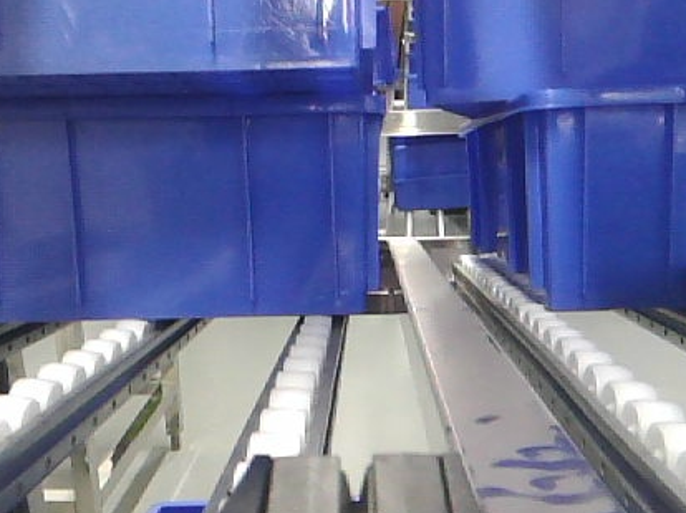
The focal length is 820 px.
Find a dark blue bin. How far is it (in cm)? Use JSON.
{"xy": [111, 207], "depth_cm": 63.3}
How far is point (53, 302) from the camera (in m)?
0.652
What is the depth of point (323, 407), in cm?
45.1
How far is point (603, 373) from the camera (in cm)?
46.3
